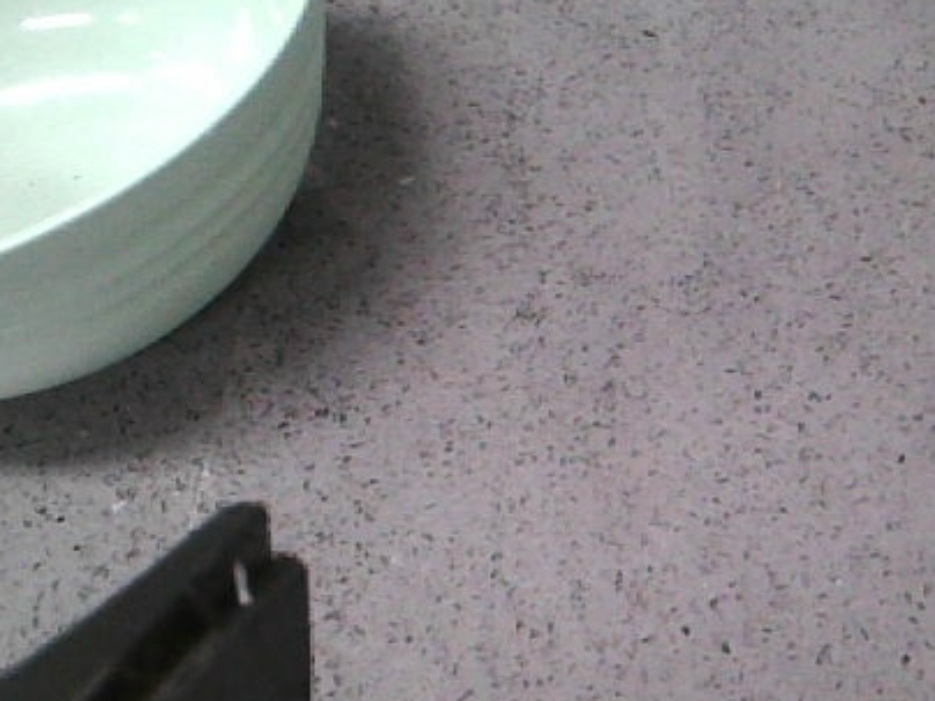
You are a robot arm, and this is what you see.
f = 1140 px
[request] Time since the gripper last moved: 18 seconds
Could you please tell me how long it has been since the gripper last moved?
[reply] 18 seconds
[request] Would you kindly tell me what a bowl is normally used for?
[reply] A bowl is normally used for holding or serving food.
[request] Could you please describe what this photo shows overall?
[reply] A pale green, glossy bowl sits partly in view at the upper left of a speckled, pinkish-grey surface, casting a soft shadow. The dark tip of a gripper reaches in from the lower left corner. The rest of the surface is empty.
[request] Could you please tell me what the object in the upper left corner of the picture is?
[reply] It is a pale green bowl.
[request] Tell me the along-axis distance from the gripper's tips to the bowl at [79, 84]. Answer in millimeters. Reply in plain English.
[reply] It's 279 millimeters.
